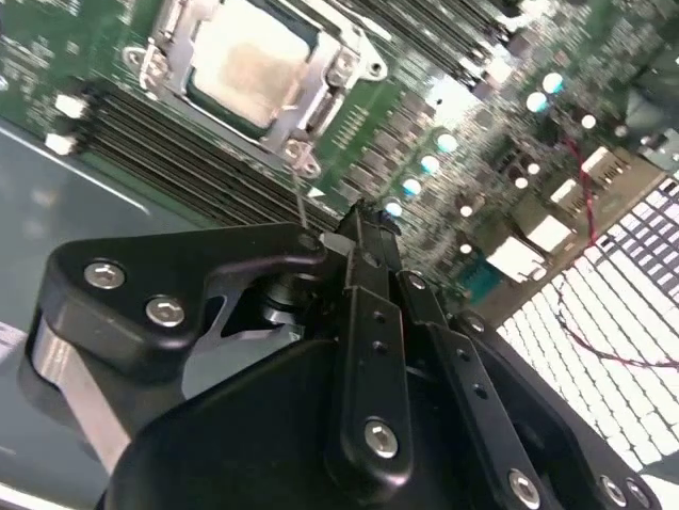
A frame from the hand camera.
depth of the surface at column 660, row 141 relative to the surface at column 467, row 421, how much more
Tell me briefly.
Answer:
Approximately 9.7 centimetres.
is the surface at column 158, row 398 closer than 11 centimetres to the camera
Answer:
Yes
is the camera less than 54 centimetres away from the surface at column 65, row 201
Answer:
Yes
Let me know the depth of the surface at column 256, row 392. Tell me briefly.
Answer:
About 6.8 centimetres.
